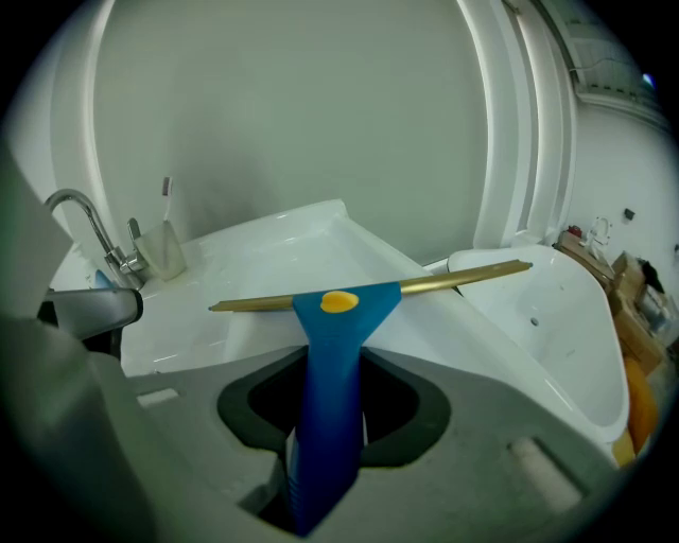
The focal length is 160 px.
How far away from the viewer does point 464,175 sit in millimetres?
498

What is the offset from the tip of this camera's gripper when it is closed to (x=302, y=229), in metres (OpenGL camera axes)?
(-0.066, 0.134, -0.211)

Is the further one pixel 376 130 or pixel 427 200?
pixel 427 200

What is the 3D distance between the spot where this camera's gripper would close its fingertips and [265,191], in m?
0.424

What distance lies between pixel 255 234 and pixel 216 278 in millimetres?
112

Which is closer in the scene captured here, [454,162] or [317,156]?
[317,156]

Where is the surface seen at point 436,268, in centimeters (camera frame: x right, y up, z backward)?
(44.1, 0.3, -66.1)

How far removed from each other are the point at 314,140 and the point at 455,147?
1.700ft

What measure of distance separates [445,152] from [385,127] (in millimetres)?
253

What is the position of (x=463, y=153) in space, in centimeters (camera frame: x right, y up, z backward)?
(48.2, 45.2, -44.8)

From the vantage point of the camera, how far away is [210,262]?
26.7cm

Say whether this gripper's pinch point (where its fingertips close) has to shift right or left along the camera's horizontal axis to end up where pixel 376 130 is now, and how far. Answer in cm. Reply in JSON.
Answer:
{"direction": "right", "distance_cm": 11.3}

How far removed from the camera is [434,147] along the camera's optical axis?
1.388 ft

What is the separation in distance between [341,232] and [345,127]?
1.055 feet

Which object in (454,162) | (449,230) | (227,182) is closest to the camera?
(227,182)

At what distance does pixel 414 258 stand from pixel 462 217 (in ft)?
0.991

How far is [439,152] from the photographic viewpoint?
0.434 m

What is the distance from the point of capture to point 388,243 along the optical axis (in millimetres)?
568

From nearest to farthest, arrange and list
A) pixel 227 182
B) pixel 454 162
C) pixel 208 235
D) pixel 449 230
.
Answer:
pixel 208 235 < pixel 227 182 < pixel 454 162 < pixel 449 230

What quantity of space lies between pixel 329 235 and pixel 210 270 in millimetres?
239

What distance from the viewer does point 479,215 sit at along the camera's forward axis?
62.2 cm

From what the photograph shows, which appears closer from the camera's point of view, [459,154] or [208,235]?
[208,235]

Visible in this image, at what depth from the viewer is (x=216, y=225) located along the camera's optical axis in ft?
1.257

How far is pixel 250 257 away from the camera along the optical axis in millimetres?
291

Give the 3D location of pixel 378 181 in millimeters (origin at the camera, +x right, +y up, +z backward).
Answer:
(120, 267, -447)

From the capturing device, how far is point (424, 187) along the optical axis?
19.28 inches
